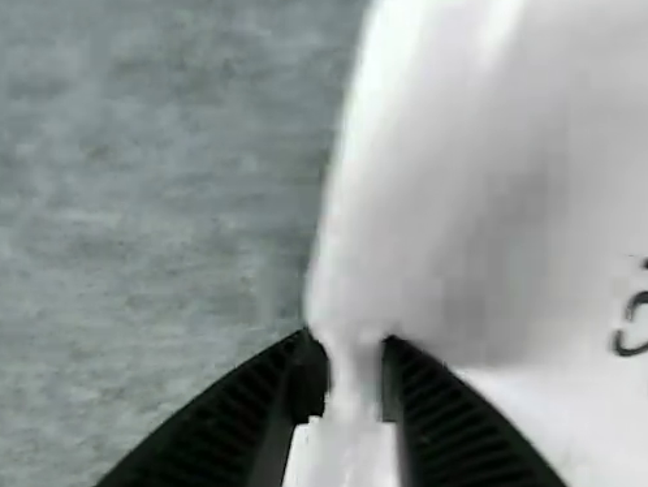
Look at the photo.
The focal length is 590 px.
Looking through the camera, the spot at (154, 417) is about 4 inches away.
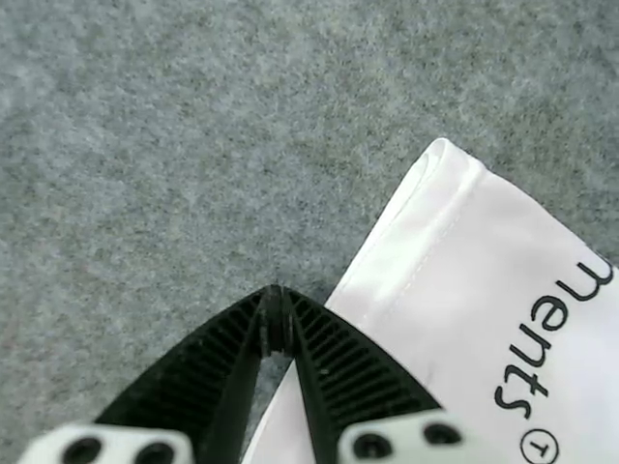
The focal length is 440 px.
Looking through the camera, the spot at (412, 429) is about 3 inches away.
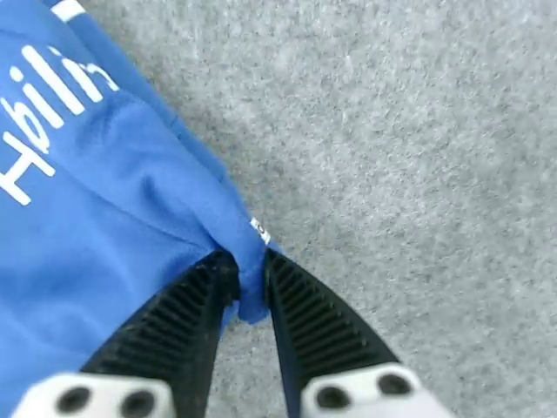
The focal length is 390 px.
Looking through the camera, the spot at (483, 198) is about 7 inches away.
